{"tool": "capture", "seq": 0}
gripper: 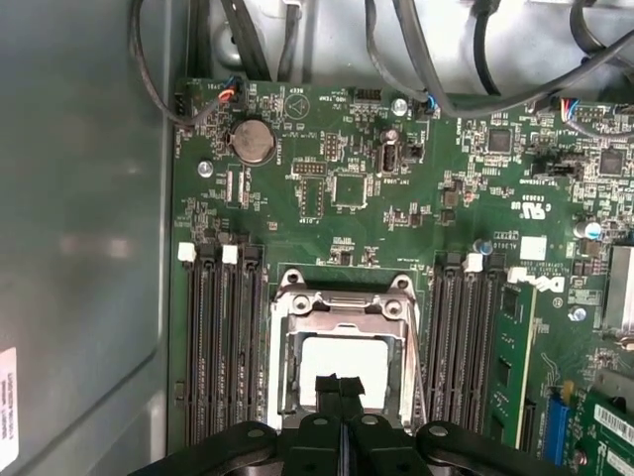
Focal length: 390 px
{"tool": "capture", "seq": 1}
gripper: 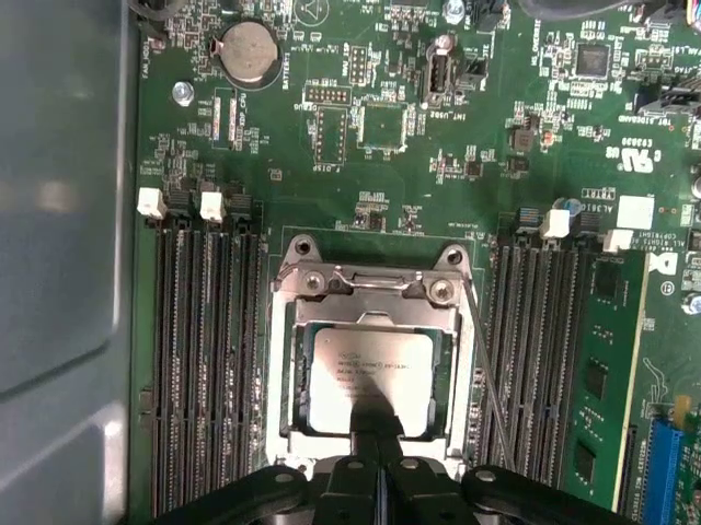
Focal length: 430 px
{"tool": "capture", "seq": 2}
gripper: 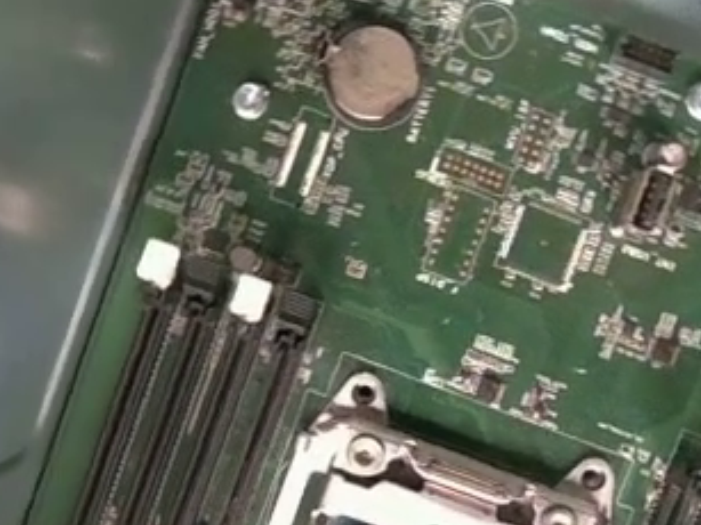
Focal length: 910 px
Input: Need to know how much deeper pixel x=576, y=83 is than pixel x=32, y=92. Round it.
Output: 6 centimetres
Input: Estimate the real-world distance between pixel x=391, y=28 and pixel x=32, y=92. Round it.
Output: 9 centimetres
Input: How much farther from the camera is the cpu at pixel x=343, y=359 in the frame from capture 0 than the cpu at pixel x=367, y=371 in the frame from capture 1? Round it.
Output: 4 centimetres
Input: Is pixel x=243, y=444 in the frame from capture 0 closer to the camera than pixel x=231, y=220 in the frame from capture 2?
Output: yes
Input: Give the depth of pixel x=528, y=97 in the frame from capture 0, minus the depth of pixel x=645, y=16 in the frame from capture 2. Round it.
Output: -3 centimetres
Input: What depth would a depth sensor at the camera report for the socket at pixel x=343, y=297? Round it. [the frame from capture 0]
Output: 20 centimetres
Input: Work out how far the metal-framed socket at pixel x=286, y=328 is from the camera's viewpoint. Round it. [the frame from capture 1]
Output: 16 centimetres
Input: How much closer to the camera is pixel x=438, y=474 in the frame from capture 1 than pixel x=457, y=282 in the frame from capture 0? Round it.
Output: 9 centimetres
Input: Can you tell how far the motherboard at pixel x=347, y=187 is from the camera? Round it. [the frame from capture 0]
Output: 20 centimetres
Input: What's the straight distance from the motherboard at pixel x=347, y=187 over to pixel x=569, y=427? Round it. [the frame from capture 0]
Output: 17 centimetres
